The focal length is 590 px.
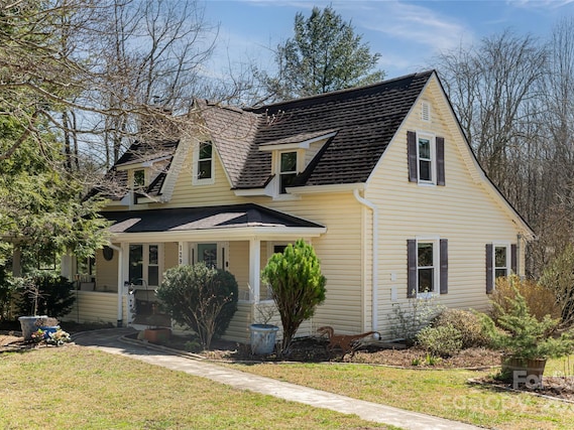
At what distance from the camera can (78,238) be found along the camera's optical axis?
55.9 feet

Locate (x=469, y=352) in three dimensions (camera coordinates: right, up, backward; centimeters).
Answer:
(423, -320, -1370)

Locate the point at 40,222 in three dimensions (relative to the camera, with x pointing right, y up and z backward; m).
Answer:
(-6.54, -0.19, -15.87)

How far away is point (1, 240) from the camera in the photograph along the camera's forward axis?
648 inches

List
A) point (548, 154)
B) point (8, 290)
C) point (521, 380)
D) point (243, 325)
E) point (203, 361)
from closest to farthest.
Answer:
point (521, 380) → point (203, 361) → point (243, 325) → point (8, 290) → point (548, 154)

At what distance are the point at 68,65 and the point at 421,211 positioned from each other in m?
10.9

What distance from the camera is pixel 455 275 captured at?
18.5m

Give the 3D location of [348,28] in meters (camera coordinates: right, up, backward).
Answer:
(3.75, 11.36, -36.11)

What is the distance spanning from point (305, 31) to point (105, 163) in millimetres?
15133

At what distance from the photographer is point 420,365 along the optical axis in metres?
12.4

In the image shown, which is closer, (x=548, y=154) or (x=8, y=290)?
(x=8, y=290)

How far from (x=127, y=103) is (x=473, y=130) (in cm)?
2329

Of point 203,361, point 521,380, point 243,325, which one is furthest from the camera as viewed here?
point 243,325

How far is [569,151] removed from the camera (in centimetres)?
2954

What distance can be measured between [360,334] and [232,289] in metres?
3.27

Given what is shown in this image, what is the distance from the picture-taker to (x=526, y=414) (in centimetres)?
831

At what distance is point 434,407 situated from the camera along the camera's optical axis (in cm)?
868

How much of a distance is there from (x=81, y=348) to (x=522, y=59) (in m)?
25.3

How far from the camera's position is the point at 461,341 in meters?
14.3

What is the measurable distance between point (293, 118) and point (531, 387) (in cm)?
1224

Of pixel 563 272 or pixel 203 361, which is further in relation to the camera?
pixel 563 272

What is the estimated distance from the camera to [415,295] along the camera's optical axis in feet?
54.7

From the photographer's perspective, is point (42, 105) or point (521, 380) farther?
point (42, 105)
